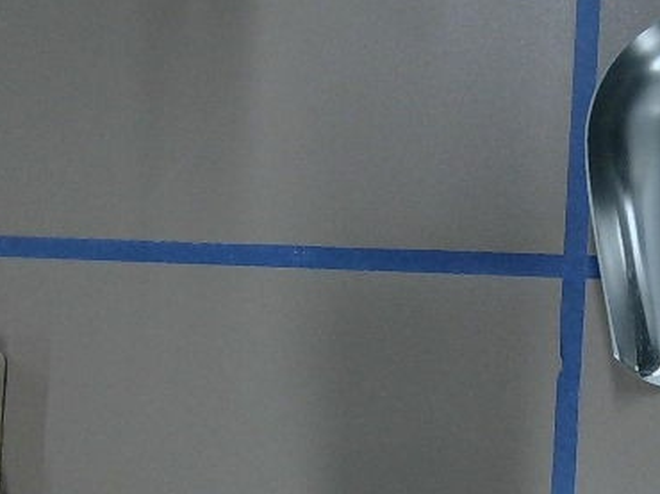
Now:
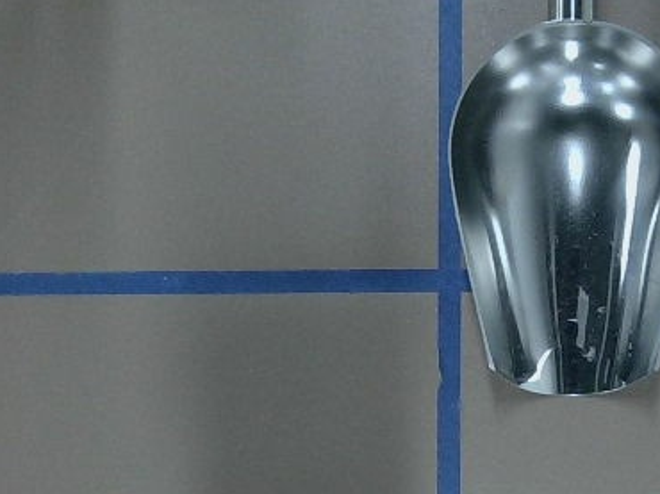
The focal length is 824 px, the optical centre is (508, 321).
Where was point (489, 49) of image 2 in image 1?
[629, 30]
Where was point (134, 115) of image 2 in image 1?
[274, 91]
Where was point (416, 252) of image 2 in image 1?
[543, 236]
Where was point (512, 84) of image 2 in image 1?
[654, 66]
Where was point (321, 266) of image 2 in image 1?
[447, 247]
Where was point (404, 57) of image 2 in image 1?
[539, 39]
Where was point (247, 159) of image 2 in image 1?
[379, 138]
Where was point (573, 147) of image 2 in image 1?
out of view
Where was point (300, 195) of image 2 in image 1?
[430, 175]
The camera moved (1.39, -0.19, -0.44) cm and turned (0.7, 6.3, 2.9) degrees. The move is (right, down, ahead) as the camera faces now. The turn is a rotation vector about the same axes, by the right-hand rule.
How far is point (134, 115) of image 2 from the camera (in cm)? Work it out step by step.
Match in image 1: (274, 91)
Lens distortion: small
Without the rotation = (274, 91) rotated by (-0.7, -6.3, -2.9) degrees = (162, 108)
Disparity in x = 162 - 134 = 28 px
Pixels from centre = 162 - 508 = -346 px
Depth = (focal length * move right - pixels from centre * move ahead) / disparity = (824 * 1.39 - (-346) * (-0.44)) / 28 = (1145.36 - 152.24) / 28 = 993.12 / 28 = 35.5 cm
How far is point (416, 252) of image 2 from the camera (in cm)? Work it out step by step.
Match in image 1: (543, 236)
Lens distortion: small
Without the rotation = (543, 236) rotated by (-0.7, -6.3, -2.9) degrees = (448, 247)
Disparity in x = 448 - 416 = 32 px
Pixels from centre = 448 - 508 = -60 px
Depth = (focal length * move right - pixels from centre * move ahead) / disparity = (824 * 1.39 - (-60) * (-0.44)) / 32 = (1145.36 - 26.4) / 32 = 1118.96 / 32 = 35.0 cm
